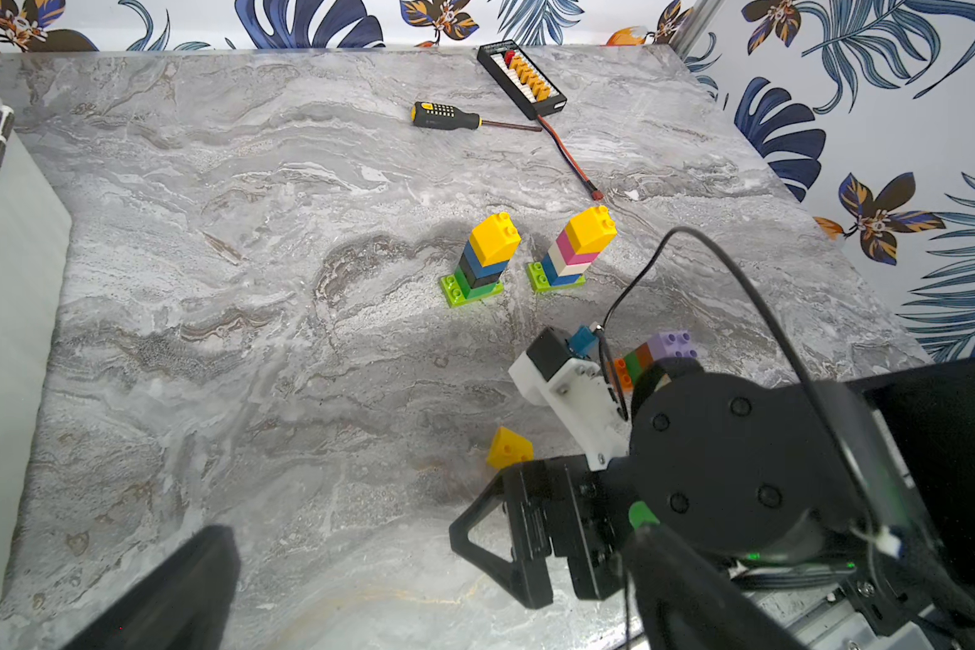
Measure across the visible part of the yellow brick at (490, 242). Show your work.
Actual size: about 4.2 cm
Opposite edges: (474, 251), (516, 229)
Size in the image = sqrt((516 - 474)^2 + (251 - 229)^2) = 47 px
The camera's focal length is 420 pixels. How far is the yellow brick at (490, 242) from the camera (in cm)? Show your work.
Distance = focal length * actual size / size in the image = 420 * 4.2 / 47 = 37.5 cm
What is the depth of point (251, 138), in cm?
49.6
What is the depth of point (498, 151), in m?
0.570
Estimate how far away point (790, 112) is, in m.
0.709
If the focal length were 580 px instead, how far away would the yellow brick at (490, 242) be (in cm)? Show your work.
Distance = focal length * actual size / size in the image = 580 * 4.2 / 47 = 51.8 cm
